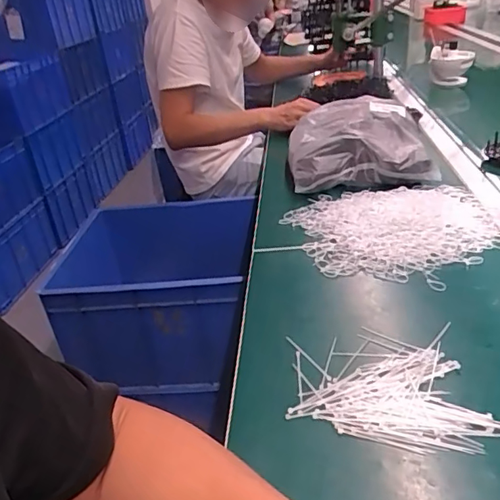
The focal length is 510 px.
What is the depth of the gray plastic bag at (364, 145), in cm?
96.9
